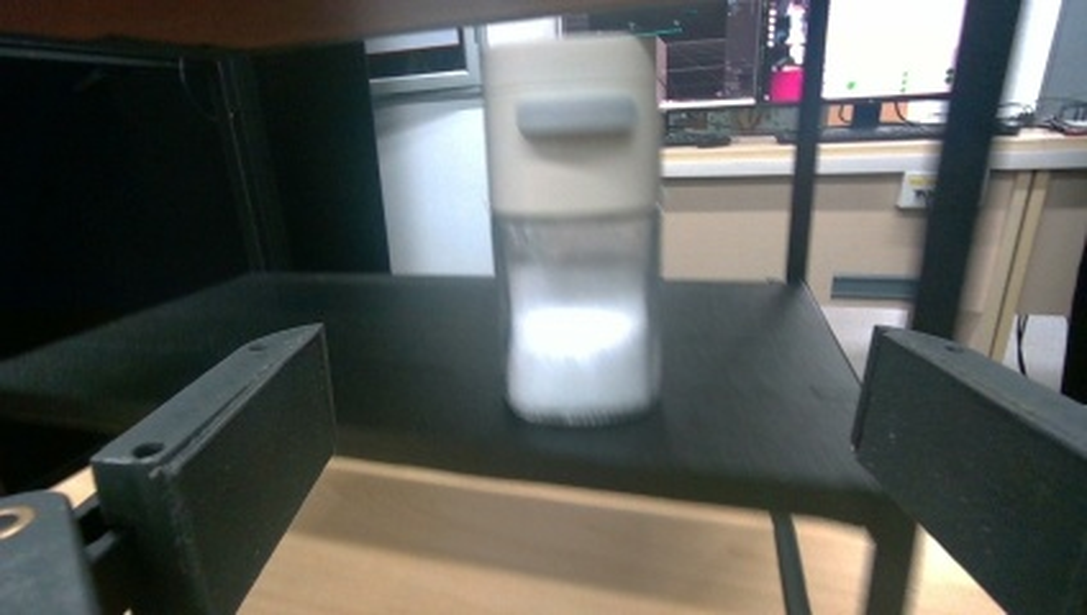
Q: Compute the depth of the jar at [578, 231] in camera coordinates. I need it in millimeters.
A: Around 172 millimeters.
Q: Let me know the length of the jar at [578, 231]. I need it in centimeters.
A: Approximately 12.2 centimeters.
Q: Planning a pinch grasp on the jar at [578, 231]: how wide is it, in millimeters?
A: My estimate is 53 millimeters.
